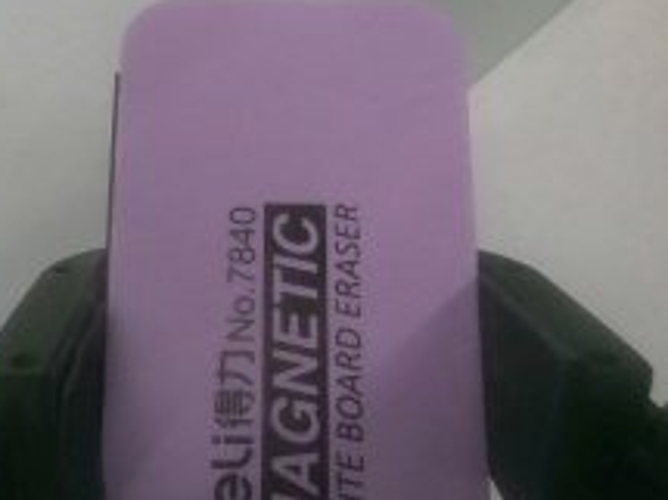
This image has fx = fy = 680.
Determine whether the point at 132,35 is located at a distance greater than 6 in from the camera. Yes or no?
No

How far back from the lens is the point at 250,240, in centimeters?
~8.8 cm

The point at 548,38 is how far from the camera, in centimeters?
~22.3 cm

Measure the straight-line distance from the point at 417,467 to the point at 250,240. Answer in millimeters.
~36 mm

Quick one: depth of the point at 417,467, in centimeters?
~8.7 cm

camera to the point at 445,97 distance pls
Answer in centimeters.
~9.8 cm

